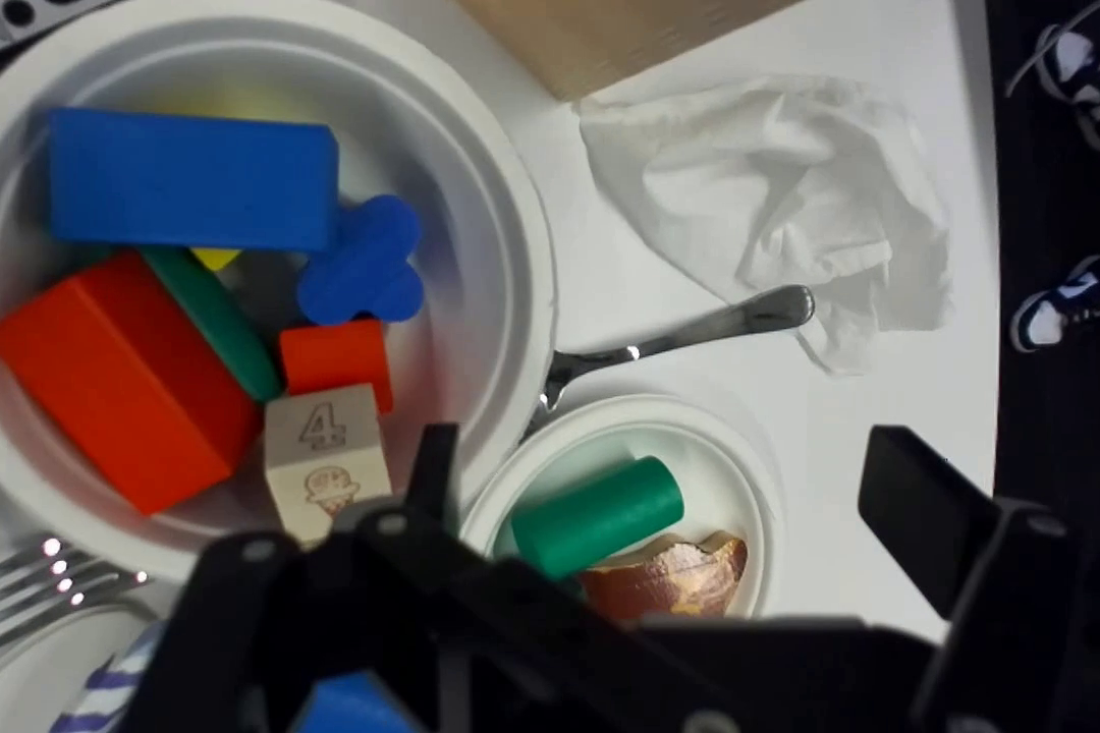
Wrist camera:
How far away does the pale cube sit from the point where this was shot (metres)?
0.194 metres

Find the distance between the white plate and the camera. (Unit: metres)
0.294 metres

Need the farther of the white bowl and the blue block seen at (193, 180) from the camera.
the white bowl

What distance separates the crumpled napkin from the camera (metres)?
0.288 metres

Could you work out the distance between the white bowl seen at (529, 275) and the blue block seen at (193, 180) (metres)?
0.093 metres

